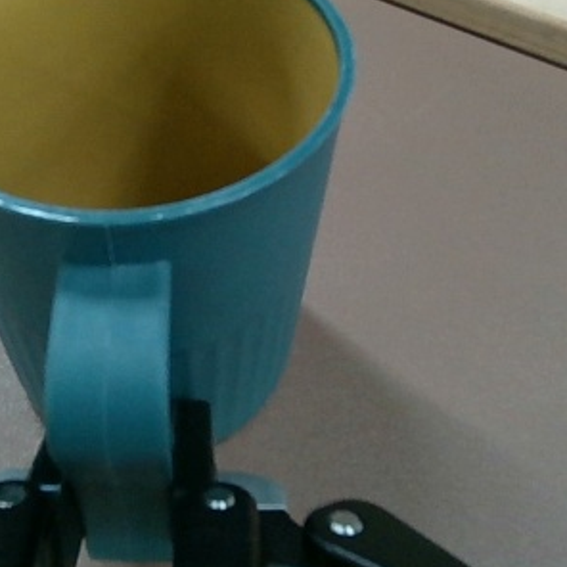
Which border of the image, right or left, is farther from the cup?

Right.

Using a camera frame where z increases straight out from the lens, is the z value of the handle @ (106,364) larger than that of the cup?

No.

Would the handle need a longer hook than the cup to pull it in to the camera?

No.

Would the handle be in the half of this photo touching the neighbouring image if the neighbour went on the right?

No.

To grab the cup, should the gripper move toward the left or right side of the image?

Left.

